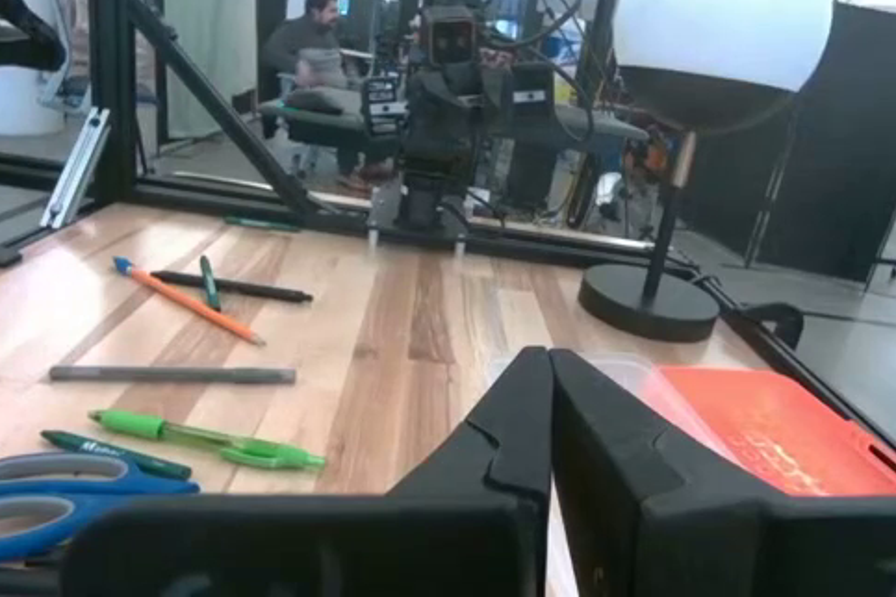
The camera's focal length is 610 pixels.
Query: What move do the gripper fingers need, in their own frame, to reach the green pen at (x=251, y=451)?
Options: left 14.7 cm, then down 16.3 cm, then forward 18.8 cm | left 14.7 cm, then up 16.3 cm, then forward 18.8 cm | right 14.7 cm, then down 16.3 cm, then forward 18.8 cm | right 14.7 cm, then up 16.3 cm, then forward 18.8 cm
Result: left 14.7 cm, then down 16.3 cm, then forward 18.8 cm
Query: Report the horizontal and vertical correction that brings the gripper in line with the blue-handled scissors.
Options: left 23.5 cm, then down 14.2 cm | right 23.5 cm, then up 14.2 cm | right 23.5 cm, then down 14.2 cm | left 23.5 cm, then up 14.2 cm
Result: left 23.5 cm, then down 14.2 cm
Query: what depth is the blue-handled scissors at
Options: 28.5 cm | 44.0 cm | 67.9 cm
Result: 28.5 cm
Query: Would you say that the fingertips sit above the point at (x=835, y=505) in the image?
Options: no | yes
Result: yes
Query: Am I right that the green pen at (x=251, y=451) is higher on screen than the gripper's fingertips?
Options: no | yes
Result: no
